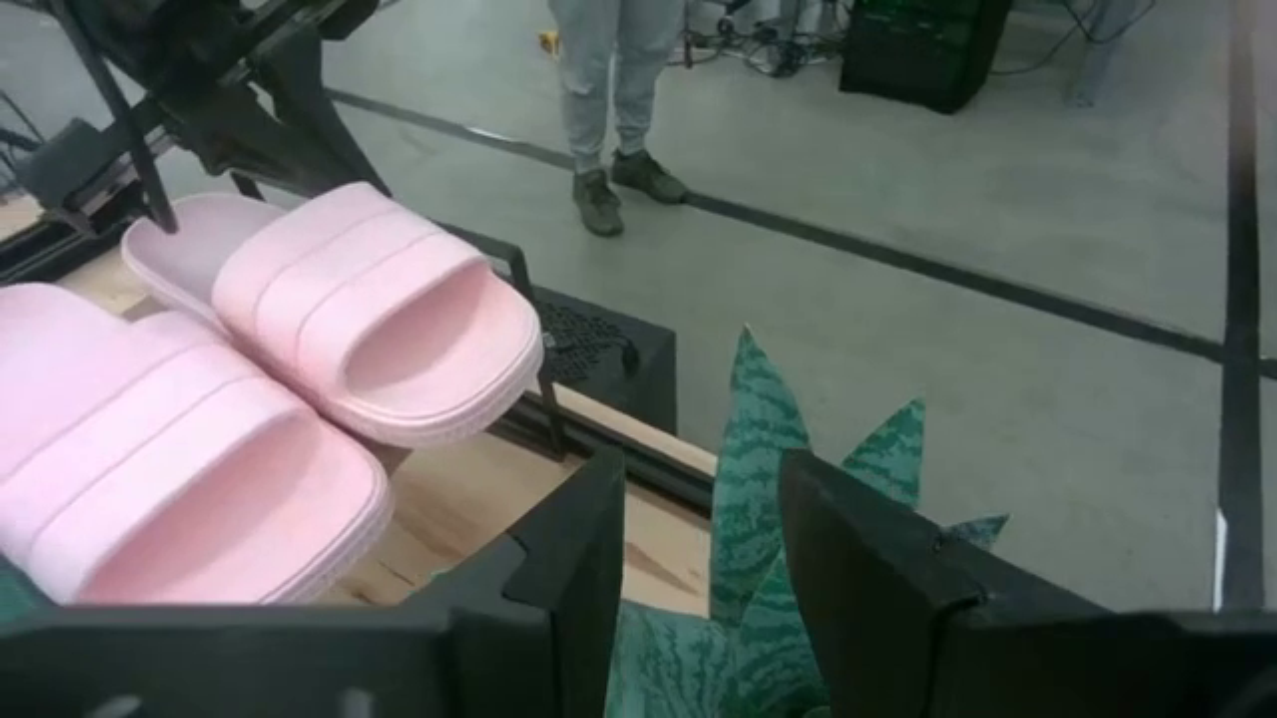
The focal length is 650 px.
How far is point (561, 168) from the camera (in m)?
2.230
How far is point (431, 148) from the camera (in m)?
2.366
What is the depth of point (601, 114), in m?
1.781
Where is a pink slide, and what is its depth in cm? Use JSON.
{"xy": [370, 308], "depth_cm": 25.8}
